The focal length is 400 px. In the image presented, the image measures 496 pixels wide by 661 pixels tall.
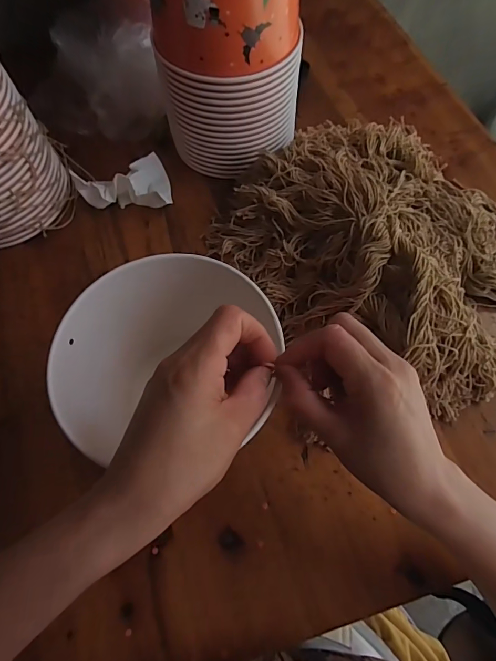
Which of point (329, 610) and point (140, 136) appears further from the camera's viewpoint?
point (140, 136)

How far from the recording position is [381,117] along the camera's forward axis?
0.545 meters

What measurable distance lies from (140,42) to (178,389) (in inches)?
19.00

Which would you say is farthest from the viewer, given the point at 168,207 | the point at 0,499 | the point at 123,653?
the point at 168,207

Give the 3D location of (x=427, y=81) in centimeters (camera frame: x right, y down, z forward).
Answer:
(25.8, -35.8, 57.2)

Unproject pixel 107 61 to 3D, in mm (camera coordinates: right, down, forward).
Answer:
(-173, -332, 491)

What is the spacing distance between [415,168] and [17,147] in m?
0.432

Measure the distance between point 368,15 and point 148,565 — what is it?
2.754 feet

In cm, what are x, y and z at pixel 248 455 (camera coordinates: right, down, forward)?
(0.0, 11.9, 37.9)

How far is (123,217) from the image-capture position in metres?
0.496

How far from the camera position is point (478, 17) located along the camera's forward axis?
2.770 feet

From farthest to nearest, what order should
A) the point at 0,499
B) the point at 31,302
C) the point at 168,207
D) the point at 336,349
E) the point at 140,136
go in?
the point at 140,136 > the point at 168,207 > the point at 31,302 > the point at 0,499 > the point at 336,349

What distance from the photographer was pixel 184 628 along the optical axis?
1.079 ft

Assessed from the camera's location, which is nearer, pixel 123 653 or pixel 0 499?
pixel 123 653

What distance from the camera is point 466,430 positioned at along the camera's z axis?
0.380 meters

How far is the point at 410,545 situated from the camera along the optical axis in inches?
13.52

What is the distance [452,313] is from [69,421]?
12.61 inches

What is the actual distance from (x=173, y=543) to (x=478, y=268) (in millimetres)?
406

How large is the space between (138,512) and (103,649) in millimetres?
230

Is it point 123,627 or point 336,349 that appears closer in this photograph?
point 336,349

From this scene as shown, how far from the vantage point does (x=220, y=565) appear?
13.56 inches

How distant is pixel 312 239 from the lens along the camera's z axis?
1.434ft

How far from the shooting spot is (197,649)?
0.323m
